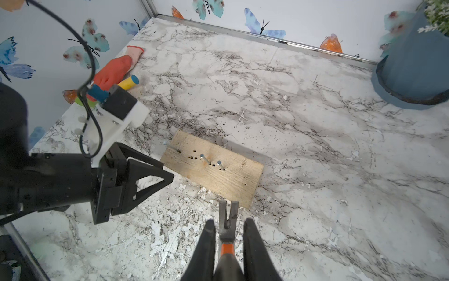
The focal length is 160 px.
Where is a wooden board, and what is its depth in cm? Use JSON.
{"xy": [233, 183], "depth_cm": 28.3}
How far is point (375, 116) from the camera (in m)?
0.326
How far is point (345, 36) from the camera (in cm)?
39.1
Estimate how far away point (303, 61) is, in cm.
40.9
